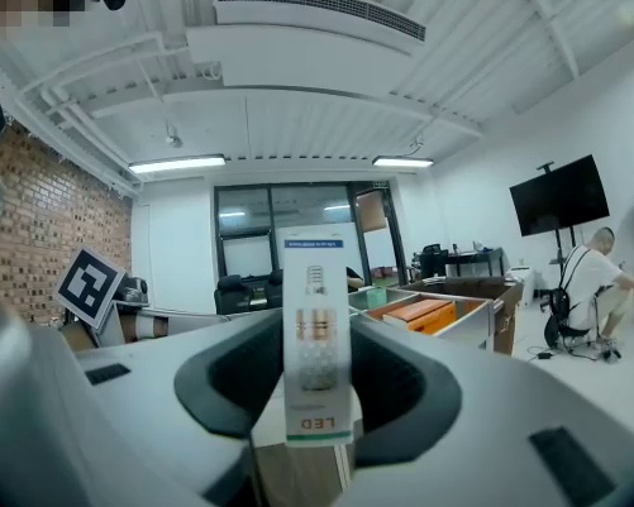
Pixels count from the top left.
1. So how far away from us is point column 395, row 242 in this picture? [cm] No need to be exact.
364 centimeters
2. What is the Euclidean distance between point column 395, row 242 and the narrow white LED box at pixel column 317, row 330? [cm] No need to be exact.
388 centimeters
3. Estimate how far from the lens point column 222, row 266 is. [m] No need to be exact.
2.85 meters
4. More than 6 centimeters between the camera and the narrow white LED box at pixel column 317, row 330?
yes
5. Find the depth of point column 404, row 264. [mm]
3585 millimeters
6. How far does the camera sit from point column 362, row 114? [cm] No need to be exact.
189 centimeters
